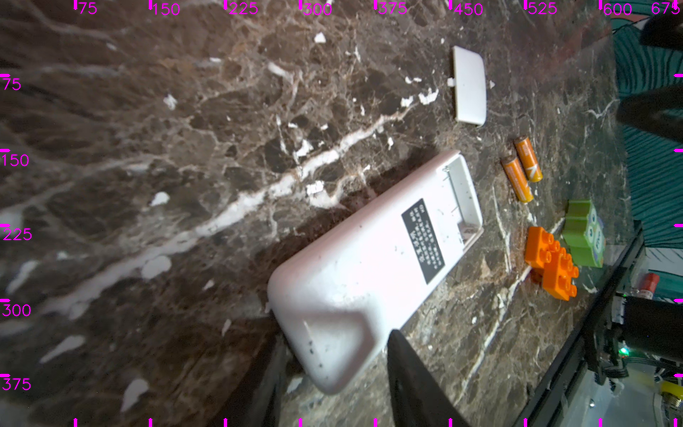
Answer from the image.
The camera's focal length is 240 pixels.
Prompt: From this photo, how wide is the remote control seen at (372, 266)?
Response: 5.3 centimetres

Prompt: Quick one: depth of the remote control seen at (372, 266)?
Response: 9.9 centimetres

